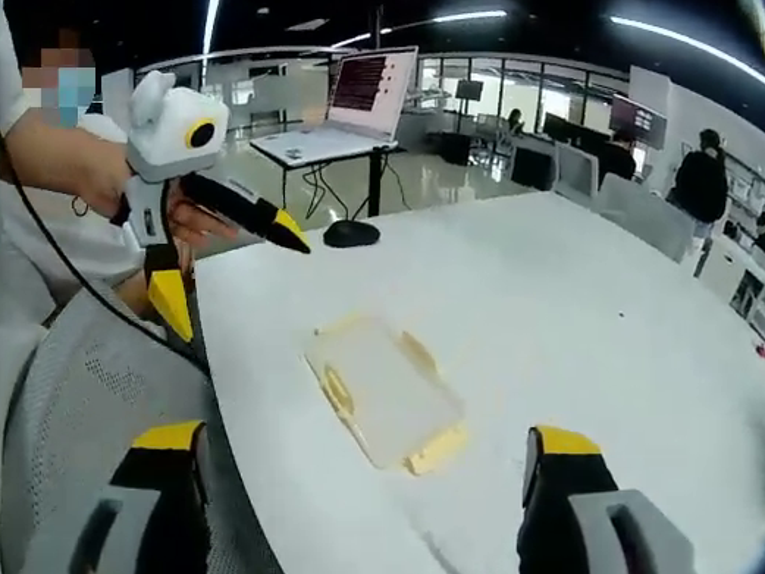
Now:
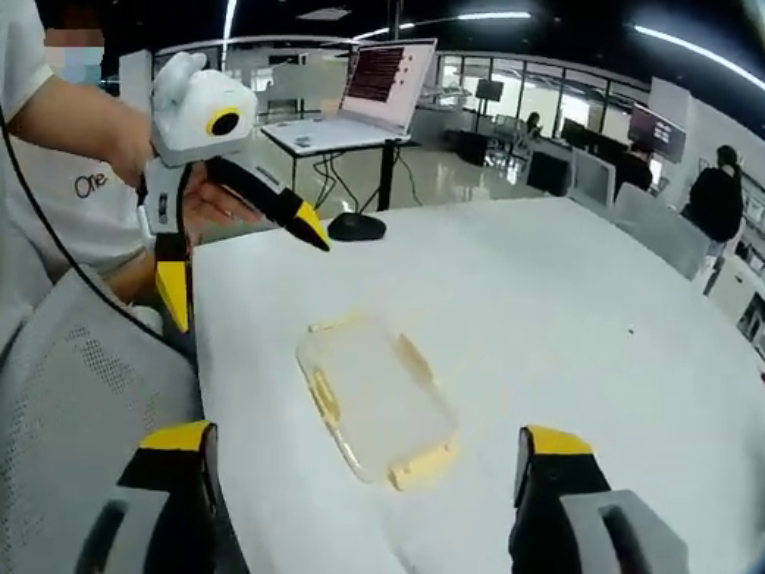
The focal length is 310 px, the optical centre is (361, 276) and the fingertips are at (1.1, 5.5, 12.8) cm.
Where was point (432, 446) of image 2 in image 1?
[442, 430]
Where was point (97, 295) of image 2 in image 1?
[112, 312]
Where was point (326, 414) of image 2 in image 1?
[341, 409]
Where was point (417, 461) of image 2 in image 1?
[430, 446]
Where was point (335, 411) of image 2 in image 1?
[349, 406]
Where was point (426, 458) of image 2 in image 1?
[438, 442]
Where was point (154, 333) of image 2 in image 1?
[169, 345]
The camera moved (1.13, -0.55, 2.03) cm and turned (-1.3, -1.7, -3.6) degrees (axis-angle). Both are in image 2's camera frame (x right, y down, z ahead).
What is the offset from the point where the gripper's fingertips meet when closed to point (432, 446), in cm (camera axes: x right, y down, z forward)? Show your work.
In image 1: (442, 430)
Lens distortion: too large to triangulate
Depth ~ 23.9 cm
Right of the camera ~ 6.3 cm
Down from the camera ~ 15.0 cm
From the fingertips = (right, down, depth) - fingertips = (6.3, 15.0, 23.9) - (1.1, 5.5, 12.8) = (5.2, 9.5, 11.1) cm
Is that point where the fingertips would close? no
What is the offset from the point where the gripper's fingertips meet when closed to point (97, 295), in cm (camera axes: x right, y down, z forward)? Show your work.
In image 1: (112, 312)
Lens distortion: too large to triangulate
Depth ~ 20.8 cm
Right of the camera ~ -24.2 cm
Down from the camera ~ 1.8 cm
From the fingertips = (right, down, depth) - fingertips = (-24.2, 1.8, 20.8) - (1.1, 5.5, 12.8) = (-25.3, -3.7, 8.0) cm
Is that point where the fingertips would close? no
